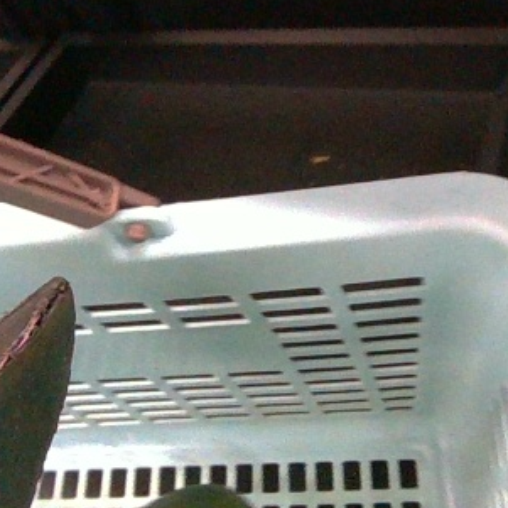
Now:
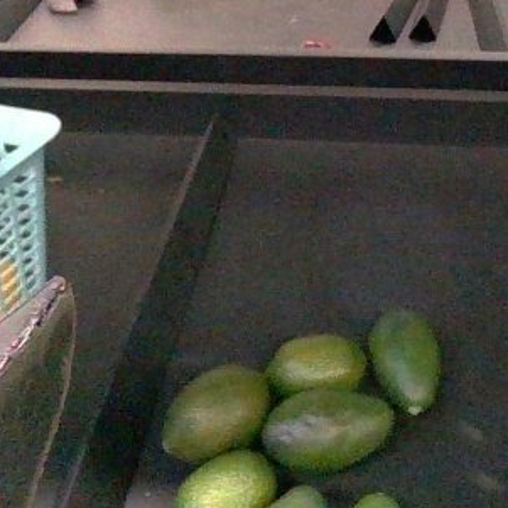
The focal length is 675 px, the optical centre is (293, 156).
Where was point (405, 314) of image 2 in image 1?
out of view
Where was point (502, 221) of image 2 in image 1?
out of view
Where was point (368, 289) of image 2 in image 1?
out of view
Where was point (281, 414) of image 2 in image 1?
out of view
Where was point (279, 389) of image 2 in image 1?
out of view
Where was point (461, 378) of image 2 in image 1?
out of view
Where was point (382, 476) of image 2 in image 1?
out of view
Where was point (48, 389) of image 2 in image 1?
on the gripper
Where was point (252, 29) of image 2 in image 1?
out of view
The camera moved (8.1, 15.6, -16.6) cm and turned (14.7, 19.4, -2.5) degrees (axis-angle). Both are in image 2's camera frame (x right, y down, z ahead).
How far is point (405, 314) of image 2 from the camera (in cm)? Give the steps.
Match in image 1: out of view, so can't triangulate
Depth: about 59.3 cm
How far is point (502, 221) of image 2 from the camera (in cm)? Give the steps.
Match in image 1: out of view, so can't triangulate
Depth: about 75.9 cm
